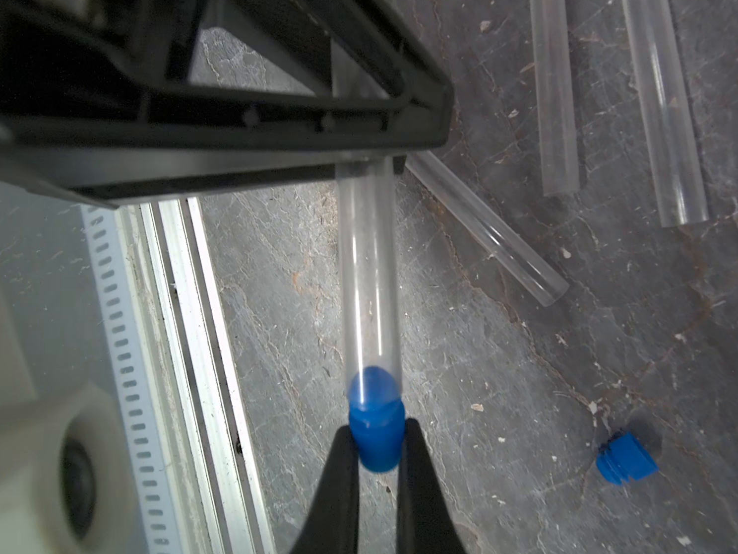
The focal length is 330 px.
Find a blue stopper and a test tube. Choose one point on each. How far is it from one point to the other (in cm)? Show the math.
Blue stopper: at (623, 460), depth: about 15.0 cm
Test tube: at (663, 96), depth: about 14.8 cm
Offset in the image plane: about 15.3 cm
Depth offset = 15.0 - 14.8 = 0.2 cm
Total distance = sqrt(offset in the image plane^2 + depth offset^2) = sqrt(15.3^2 + 0.2^2) = 15.3 cm
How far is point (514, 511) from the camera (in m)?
0.177
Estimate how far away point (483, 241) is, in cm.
17.7
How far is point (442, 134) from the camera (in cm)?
8.4
